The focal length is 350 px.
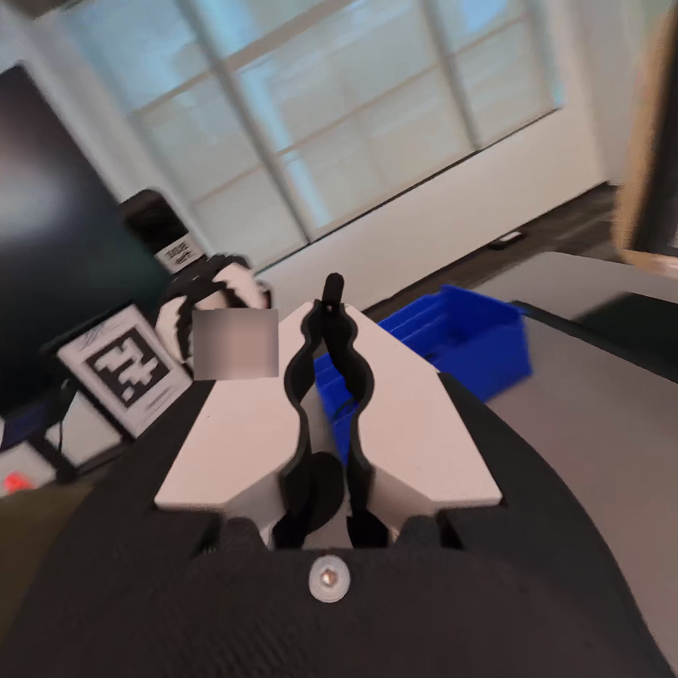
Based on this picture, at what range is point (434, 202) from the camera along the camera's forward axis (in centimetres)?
287.6

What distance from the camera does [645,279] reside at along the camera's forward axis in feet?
1.79

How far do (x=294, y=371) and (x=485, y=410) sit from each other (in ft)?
0.16

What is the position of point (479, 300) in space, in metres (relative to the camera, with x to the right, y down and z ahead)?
(0.210, -0.058, 0.531)

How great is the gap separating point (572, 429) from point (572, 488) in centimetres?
7.5

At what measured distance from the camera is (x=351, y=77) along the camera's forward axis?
2575mm

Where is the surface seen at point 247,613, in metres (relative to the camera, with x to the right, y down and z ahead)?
(-0.012, 0.036, 0.047)

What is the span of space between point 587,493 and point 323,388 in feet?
1.32

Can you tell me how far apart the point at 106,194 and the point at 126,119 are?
5.432 feet

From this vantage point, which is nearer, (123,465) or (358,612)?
(358,612)

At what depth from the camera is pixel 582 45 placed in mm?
2590

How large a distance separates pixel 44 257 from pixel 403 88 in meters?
2.61

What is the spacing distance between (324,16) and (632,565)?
3.26m

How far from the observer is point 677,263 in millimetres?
312

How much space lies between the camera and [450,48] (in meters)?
2.59

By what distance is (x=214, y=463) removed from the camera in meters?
0.07

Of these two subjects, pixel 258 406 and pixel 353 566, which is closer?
pixel 353 566

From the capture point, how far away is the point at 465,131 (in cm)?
278.9

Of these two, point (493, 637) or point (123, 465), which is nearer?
point (493, 637)

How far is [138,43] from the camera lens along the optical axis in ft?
7.69

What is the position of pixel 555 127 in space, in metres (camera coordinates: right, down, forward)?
(1.718, -1.681, 2.795)
